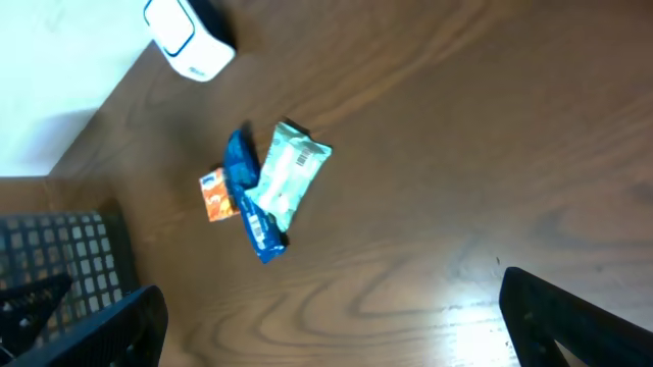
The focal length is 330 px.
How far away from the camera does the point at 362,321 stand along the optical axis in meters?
0.413

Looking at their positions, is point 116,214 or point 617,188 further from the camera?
point 116,214

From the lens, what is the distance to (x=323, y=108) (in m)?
0.426

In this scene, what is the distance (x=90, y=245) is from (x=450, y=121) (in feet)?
2.288

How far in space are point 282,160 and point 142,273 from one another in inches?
19.10

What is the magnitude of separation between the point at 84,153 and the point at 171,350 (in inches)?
21.07

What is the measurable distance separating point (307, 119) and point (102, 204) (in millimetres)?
626

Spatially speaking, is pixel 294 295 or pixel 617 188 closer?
pixel 617 188

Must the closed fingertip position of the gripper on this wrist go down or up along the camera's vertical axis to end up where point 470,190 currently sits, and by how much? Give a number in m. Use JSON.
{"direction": "up", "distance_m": 0.027}

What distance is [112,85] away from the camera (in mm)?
712

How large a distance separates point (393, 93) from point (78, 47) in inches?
22.72

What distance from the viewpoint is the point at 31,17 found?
508 millimetres

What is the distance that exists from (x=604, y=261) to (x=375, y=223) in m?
0.212

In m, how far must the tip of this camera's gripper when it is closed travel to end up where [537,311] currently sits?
0.054

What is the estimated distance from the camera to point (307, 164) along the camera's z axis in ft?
1.363

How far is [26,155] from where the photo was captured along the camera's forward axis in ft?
2.822

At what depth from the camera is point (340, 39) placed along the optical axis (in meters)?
0.408

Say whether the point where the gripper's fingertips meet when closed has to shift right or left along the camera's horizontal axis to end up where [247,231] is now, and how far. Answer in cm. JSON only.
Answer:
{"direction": "left", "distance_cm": 11.1}

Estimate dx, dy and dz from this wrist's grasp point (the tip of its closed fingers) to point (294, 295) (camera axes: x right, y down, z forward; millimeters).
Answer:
(-41, 126, 377)

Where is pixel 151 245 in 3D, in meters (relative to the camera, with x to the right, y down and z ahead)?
(-0.351, 0.129, 0.673)

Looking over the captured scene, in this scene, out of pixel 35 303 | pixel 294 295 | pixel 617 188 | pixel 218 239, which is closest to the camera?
pixel 617 188

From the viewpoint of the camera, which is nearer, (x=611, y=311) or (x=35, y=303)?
(x=611, y=311)

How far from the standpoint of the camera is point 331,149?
0.421 metres

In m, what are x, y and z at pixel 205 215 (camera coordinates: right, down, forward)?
(-0.203, 0.058, 0.569)

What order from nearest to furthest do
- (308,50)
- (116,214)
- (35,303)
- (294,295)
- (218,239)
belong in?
(35,303)
(308,50)
(294,295)
(218,239)
(116,214)

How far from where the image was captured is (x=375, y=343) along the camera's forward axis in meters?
0.404

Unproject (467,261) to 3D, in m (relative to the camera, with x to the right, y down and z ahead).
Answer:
(0.149, 0.082, 0.340)
